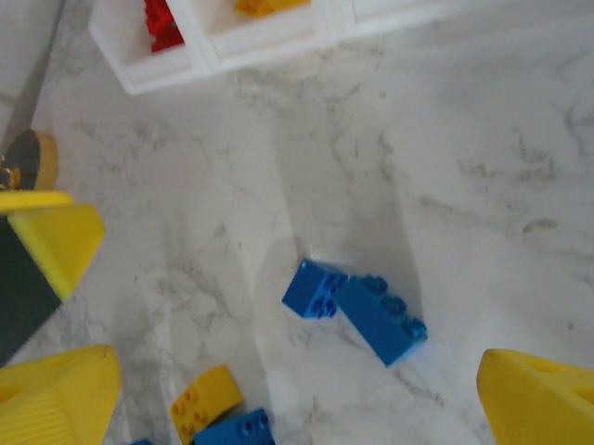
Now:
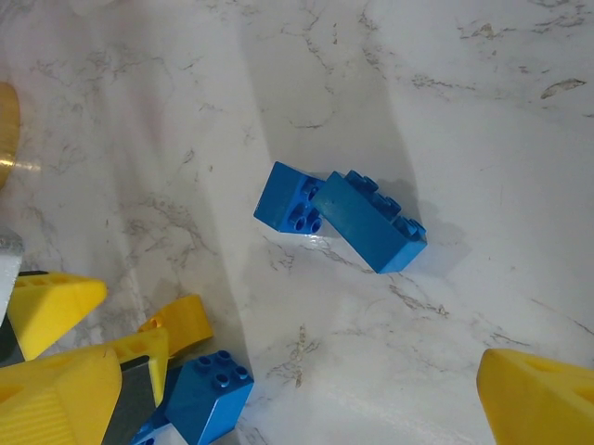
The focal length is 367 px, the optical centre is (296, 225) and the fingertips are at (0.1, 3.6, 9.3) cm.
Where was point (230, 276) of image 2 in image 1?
[251, 345]
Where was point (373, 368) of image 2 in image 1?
[378, 443]
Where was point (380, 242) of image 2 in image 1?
[389, 339]
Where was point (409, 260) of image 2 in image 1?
[412, 353]
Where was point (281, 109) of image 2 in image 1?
[306, 204]
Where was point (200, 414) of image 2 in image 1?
out of view
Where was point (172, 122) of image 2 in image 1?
[206, 198]
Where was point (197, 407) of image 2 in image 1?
out of view
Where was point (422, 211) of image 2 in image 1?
[425, 311]
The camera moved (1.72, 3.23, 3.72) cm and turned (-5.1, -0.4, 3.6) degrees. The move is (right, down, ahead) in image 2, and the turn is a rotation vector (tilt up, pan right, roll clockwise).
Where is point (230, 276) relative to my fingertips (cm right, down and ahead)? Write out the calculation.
In image 1: (251, 345)
Lens distortion: small
Corrected for the turn = (251, 345) rotated by (5.1, 0.4, -3.6) degrees = (261, 312)
Shift in y = 312 - 276 = 36 px
Pixels from centre = 312 - 225 = 87 px
Depth = (focal length · move down - pixels from centre · move ahead) / shift = (367 · 3.23 - 87 · 3.72) / 36 = (1185.41 - 323.64) / 36 = 861.77 / 36 = 23.9 cm
Right of the camera = (x - centre x) · depth / focal length = (230 - 296) · 23.9 / 367 = -4.3 cm
Down from the camera = (y - centre y) · depth / focal length = (276 - 225) · 23.9 / 367 = 3.3 cm
From the fingertips = (right, down, depth) - fingertips = (-4.3, 3.3, 23.9) - (0.1, 3.6, 9.3) = (-4.4, -0.3, 14.6) cm
Between the fingers? no
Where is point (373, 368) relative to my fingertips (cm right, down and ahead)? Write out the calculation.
In image 1: (378, 443)
Lens distortion: small, but there's too little parallax to triangulate reliably
Estimated depth ≈ 18.3 cm
Right of the camera = (x - centre x) · depth / focal length = (373 - 296) · 18.3 / 367 = 3.8 cm
Down from the camera = (y - centre y) · depth / focal length = (368 - 225) · 18.3 / 367 = 7.1 cm
From the fingertips = (right, down, depth) - fingertips = (3.8, 7.1, 18.3) - (0.1, 3.6, 9.3) = (3.7, 3.5, 9.0) cm
Between the fingers? no
